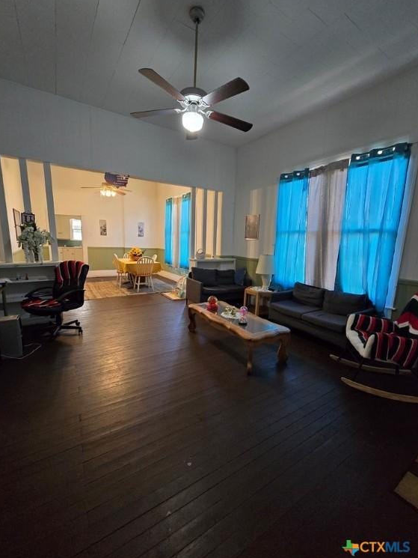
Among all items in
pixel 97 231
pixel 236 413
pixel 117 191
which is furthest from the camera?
pixel 97 231

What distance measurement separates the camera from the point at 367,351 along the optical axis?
231 cm

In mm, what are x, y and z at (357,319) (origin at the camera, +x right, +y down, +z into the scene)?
(1678, 459, 2713)

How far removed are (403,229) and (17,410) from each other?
461 cm

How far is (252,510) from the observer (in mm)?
1289

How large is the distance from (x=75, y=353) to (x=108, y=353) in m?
0.39

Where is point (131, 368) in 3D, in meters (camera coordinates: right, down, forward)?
(-0.86, 0.99, 2.63)

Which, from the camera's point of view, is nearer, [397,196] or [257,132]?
[397,196]

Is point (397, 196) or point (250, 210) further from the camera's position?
point (250, 210)

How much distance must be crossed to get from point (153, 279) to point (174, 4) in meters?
6.69

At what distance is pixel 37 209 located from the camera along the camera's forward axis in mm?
7156

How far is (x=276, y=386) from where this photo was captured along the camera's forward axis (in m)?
2.40

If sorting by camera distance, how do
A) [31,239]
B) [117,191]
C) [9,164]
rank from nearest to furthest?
[31,239]
[9,164]
[117,191]

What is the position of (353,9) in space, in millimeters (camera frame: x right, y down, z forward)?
(1359, -2537, 2260)

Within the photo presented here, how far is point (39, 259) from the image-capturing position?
397 centimetres

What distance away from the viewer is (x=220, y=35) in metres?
2.58

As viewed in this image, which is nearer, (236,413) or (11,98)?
(236,413)

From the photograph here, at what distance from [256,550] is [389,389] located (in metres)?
1.99

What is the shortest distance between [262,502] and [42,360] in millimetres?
2641

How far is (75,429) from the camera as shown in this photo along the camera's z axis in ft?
5.85

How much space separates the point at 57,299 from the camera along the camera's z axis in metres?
3.30

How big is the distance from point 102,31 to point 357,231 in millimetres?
3993

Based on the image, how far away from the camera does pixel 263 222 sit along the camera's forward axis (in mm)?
5259
